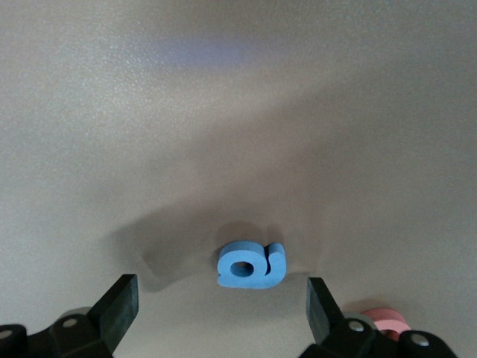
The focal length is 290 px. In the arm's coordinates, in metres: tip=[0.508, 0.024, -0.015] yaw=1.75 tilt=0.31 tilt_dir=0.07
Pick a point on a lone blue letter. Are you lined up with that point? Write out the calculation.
Lone blue letter: pixel (253, 266)
Spot straight below the gripper: (222, 291)
Offset right in the image ≈ 0.017 m
Offset up in the image ≈ 0.027 m
Image right, in the arm's axes = (cos(yaw), sin(yaw)) = (cos(1.75), sin(1.75)) = (-0.178, 0.984)
Image up, in the arm's axes = (-sin(yaw), cos(yaw)) = (-0.984, -0.178)
Move = offset right × image right + offset up × image up = 0.017 × (-0.178, 0.984) + 0.027 × (-0.984, -0.178) = (-0.030, 0.012) m
New position = tip + move = (0.508, 0.024) + (-0.030, 0.012) = (0.478, 0.036) m
Length of the move = √((-0.030)² + 0.012²) = 0.032 m
Lined up (within 0.02 m)? 0.032 ≥ 0.02, so no
